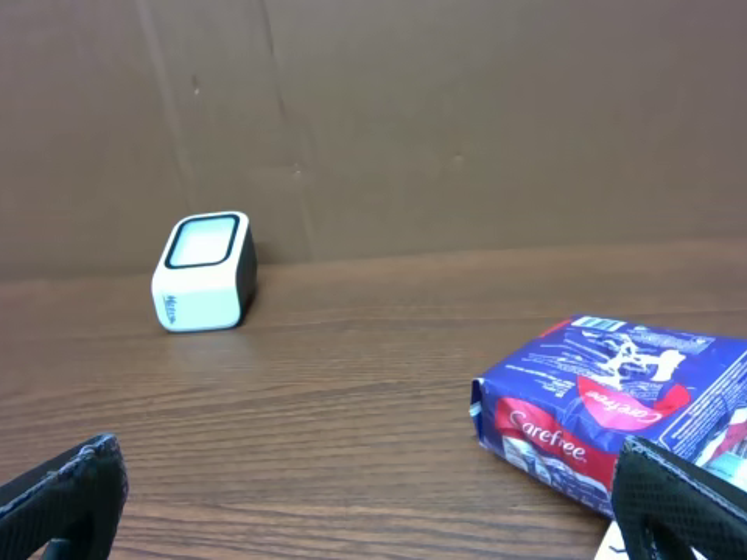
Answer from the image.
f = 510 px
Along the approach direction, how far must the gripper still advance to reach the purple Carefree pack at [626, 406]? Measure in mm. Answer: 136 mm.
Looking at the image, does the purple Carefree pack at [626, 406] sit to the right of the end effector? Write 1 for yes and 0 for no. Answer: 1
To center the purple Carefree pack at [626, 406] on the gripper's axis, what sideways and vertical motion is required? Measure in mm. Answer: 133 mm to the right; 96 mm down.
